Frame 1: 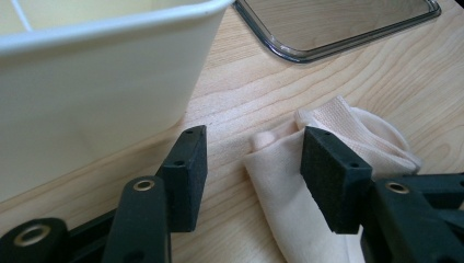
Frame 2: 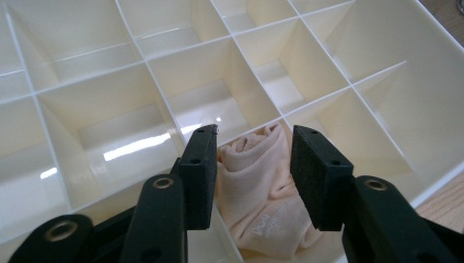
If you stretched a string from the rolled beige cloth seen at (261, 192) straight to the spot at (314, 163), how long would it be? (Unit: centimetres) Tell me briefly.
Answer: approx 4.9 cm
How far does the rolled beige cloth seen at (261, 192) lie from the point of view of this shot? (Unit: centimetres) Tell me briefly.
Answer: I'd say 12.2 cm.
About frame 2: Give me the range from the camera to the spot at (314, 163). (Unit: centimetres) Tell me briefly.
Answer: Looks like 7.9 cm.
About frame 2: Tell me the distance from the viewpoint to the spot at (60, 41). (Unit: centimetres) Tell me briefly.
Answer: 16.8 cm, roughly.
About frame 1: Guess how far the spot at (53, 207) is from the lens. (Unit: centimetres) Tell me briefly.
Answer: Roughly 9.4 cm.
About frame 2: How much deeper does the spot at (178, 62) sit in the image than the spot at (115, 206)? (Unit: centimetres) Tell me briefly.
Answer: I'd say 5.2 cm.
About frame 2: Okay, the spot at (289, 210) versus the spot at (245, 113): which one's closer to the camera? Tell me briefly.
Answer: The spot at (289, 210) is closest.
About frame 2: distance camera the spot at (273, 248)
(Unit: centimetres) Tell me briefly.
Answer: Close to 11.7 cm.
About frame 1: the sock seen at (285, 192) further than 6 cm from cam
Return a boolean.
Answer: true
